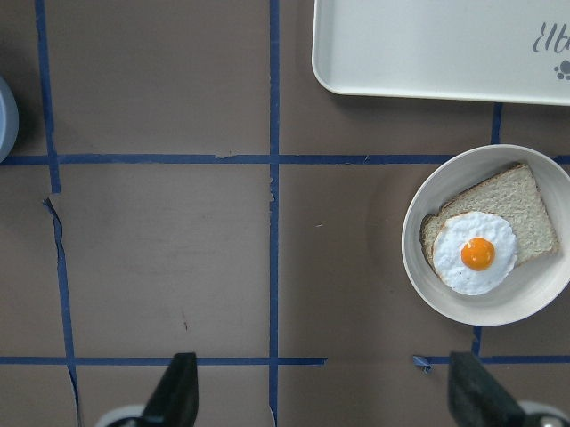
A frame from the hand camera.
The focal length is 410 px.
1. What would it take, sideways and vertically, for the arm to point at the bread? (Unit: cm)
right: 22.3 centimeters, up: 4.7 centimeters
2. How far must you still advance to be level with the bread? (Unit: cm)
29.1 centimeters
